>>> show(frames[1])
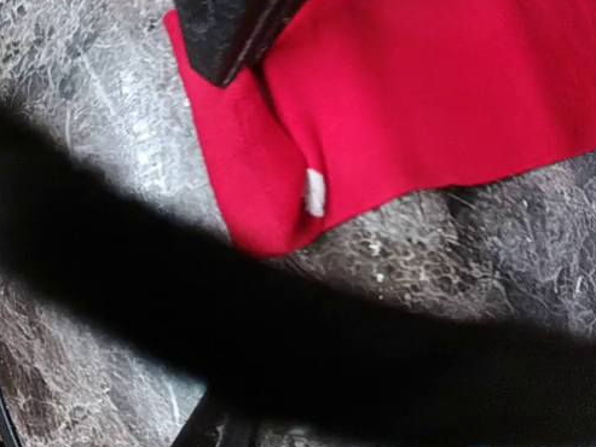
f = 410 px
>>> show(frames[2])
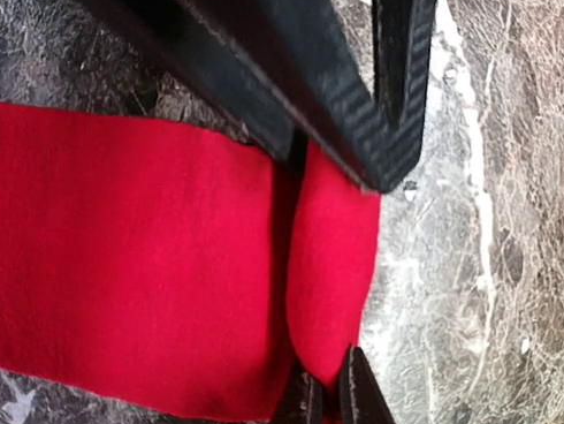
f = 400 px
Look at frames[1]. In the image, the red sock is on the right.
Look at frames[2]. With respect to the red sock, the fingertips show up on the right side of the frame.
